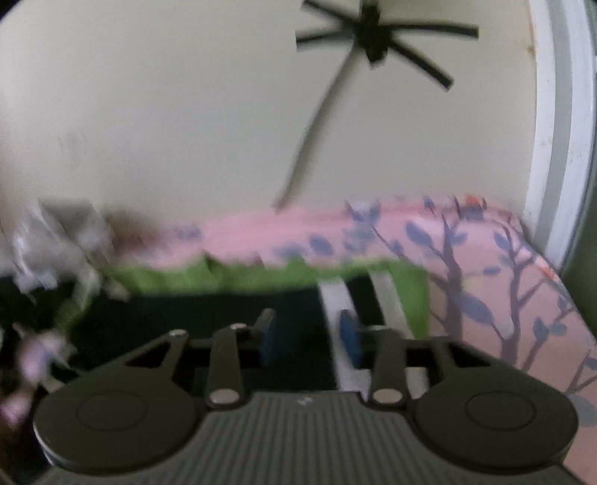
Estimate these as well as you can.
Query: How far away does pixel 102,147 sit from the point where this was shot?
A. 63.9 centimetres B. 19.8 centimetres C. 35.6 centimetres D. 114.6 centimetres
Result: C
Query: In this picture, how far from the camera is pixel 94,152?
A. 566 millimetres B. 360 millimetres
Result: B
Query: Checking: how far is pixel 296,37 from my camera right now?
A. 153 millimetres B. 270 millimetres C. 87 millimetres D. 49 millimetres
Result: B
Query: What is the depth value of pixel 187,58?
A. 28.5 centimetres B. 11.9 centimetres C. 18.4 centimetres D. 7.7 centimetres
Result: A
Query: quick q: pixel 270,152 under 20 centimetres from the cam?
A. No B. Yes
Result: A
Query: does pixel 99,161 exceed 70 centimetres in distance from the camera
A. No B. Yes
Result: A
